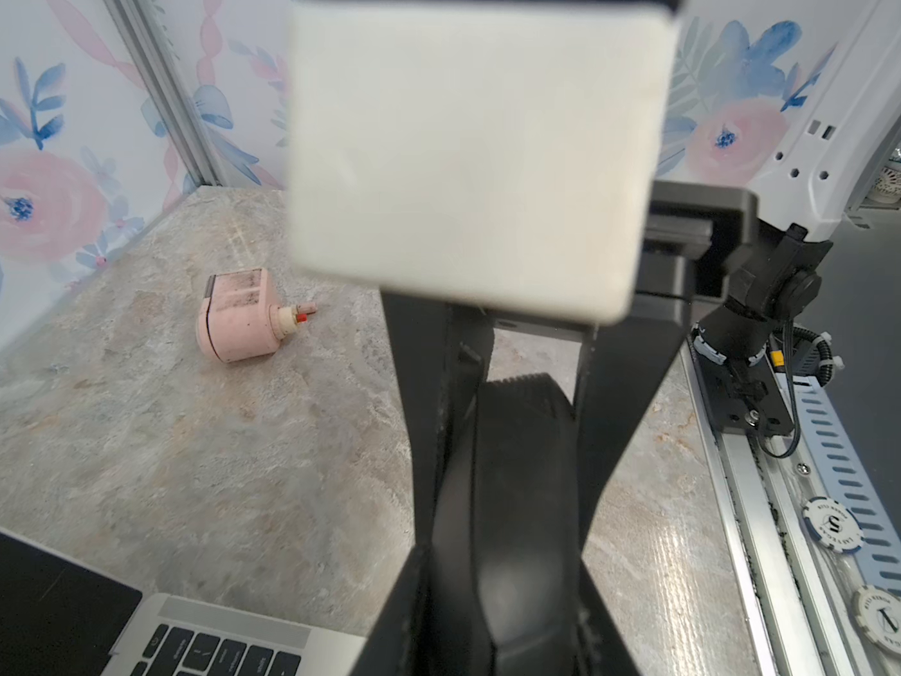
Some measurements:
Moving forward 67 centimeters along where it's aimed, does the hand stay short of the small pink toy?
no
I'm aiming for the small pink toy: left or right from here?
left
